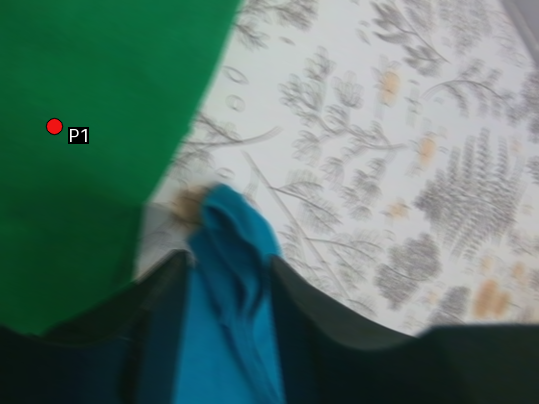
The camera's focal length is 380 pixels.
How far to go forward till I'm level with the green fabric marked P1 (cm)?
~0.8 centimetres

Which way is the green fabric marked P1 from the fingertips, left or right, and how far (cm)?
Left by 4.9 centimetres

